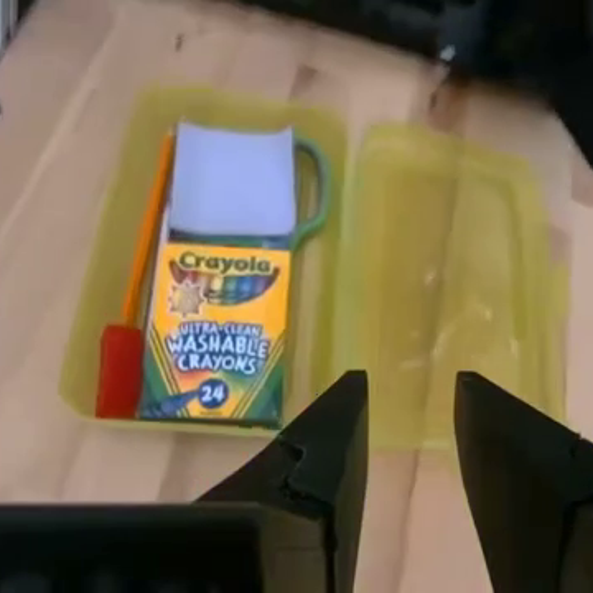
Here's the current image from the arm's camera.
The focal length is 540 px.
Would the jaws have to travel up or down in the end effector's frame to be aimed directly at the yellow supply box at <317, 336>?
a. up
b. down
b.
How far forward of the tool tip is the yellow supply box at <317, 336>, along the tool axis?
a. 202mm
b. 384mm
a.
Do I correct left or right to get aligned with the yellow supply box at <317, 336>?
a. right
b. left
b.
